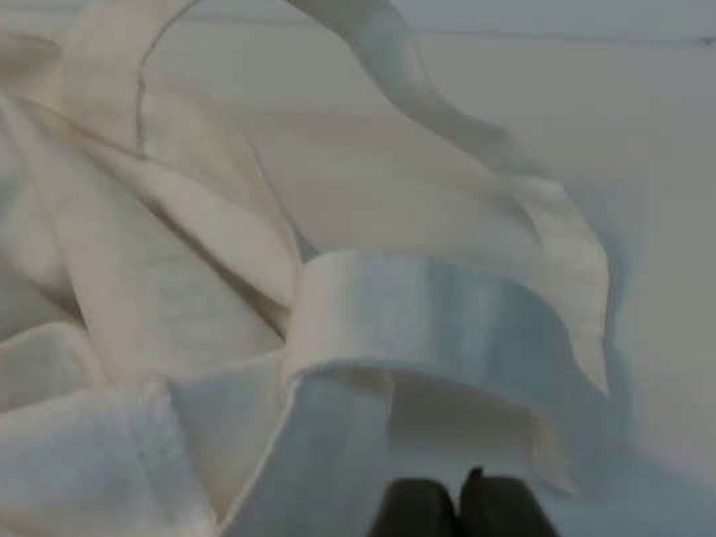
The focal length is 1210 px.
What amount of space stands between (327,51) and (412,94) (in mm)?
210

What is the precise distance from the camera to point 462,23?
0.65 m

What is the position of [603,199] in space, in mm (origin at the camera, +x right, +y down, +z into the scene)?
(100, -28, 493)

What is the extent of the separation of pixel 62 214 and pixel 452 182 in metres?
0.20

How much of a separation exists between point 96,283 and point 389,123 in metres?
0.24

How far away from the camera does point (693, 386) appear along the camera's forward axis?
38.6cm

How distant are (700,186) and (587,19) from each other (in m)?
0.17

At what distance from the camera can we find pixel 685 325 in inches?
16.39

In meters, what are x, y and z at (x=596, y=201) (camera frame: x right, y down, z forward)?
(0.097, -0.028, 0.491)

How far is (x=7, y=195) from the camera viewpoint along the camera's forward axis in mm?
362

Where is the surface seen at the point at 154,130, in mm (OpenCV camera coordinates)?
(-62, -42, 368)

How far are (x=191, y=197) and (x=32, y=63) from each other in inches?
2.97

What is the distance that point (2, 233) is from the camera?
14.25 inches

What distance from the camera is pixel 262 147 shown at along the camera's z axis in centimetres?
52.2

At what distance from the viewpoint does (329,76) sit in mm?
587

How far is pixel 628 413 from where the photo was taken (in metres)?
0.37

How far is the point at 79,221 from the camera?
0.34 metres
